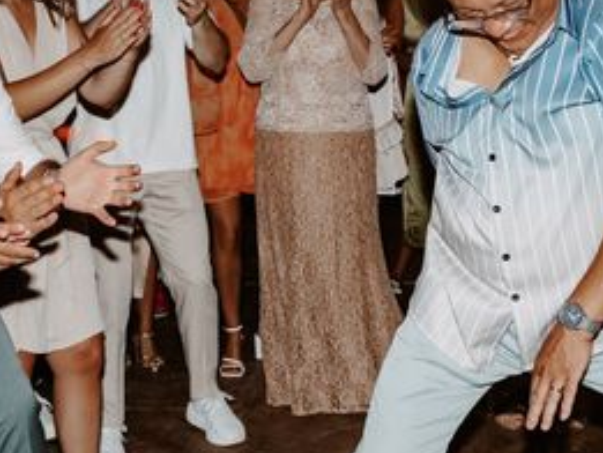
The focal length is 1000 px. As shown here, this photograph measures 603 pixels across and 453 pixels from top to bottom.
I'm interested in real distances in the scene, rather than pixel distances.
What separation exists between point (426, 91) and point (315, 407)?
239 centimetres

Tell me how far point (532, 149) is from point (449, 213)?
292 mm

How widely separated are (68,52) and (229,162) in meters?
1.70

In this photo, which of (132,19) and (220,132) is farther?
(220,132)

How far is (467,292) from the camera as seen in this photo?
252cm

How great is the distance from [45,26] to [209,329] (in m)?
1.43

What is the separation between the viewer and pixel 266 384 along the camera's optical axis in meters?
4.76

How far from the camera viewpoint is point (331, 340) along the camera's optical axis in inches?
180

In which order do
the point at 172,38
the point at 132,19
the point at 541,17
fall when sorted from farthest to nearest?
1. the point at 172,38
2. the point at 132,19
3. the point at 541,17

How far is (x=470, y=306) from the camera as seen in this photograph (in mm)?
2501

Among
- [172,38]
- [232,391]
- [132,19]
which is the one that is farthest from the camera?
[232,391]

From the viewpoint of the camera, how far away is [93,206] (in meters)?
2.71

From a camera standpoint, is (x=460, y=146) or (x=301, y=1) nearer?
(x=460, y=146)

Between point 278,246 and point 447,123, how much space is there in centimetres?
215

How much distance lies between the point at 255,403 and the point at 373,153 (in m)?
1.30

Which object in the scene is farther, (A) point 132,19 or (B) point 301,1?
(B) point 301,1

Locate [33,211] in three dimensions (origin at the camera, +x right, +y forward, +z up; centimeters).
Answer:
(-63, 245, 4)

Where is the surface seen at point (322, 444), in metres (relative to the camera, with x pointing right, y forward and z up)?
(0.09, 4.28, -0.92)

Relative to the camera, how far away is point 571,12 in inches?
91.8

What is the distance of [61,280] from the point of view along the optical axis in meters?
3.36

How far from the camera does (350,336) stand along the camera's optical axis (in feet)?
15.0

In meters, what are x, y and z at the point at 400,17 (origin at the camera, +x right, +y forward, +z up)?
(0.61, 6.03, 1.27)

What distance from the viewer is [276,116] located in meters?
4.47
